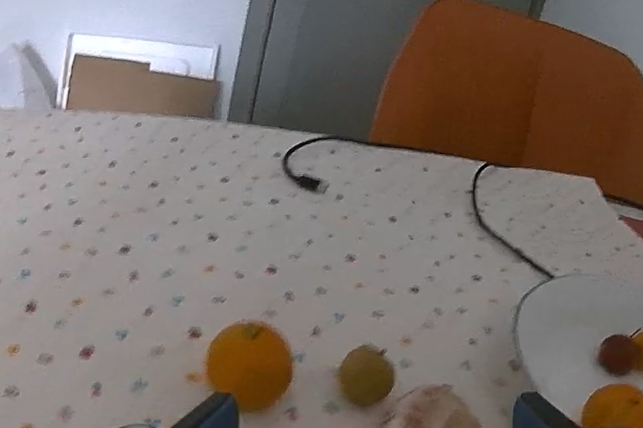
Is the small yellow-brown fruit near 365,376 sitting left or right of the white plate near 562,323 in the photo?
left
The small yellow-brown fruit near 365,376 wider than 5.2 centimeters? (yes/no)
no
